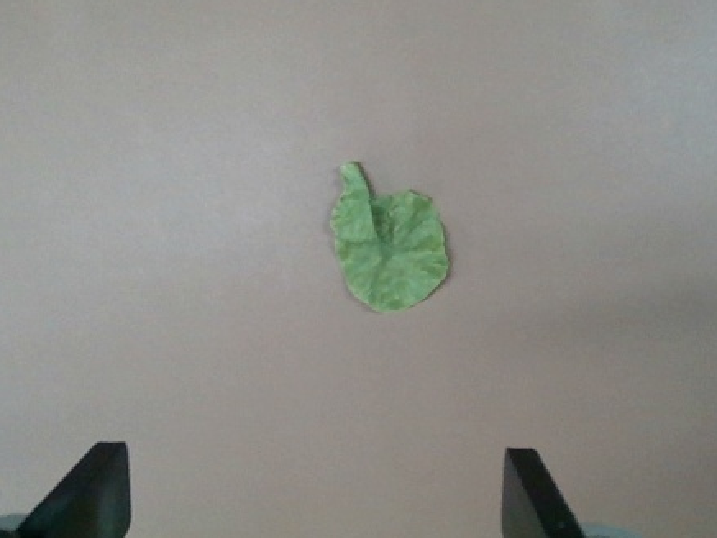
Estimate the distance from the camera to pixel (51, 263). Use millimeters.
roughly 650 mm
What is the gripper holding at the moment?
Nothing; its jaws are open and empty
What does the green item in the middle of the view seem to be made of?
It seems to be made of thin, wrinkled fabric or a similar leaf-like material.
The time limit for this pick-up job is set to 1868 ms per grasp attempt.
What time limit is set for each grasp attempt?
The time limit is 1868 ms per grasp attempt.
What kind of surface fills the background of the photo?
A plain, smooth greyish-beige surface
What is the depth value of the lettuce at (389, 246) in millimeters?
roughly 613 mm
